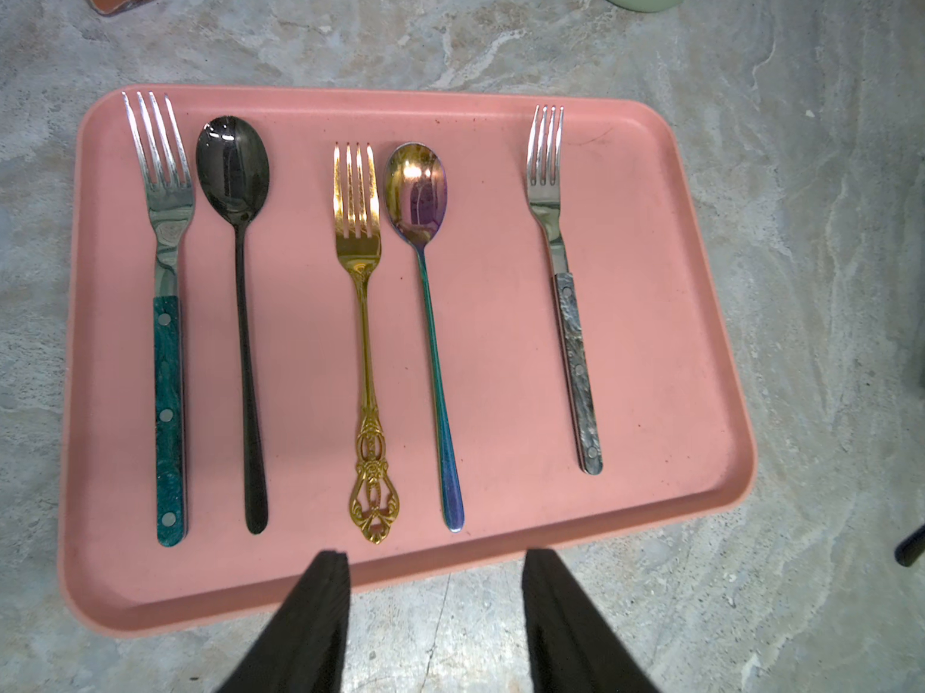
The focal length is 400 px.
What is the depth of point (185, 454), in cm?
20.4
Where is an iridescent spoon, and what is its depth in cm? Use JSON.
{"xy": [413, 180], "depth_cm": 23.4}
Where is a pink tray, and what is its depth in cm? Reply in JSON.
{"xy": [679, 453], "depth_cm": 25.5}
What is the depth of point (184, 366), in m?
0.212
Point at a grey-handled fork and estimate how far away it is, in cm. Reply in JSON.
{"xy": [544, 145], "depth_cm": 28.3}
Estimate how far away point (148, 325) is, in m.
0.213
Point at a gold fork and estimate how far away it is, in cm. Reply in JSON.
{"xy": [357, 224], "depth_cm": 24.2}
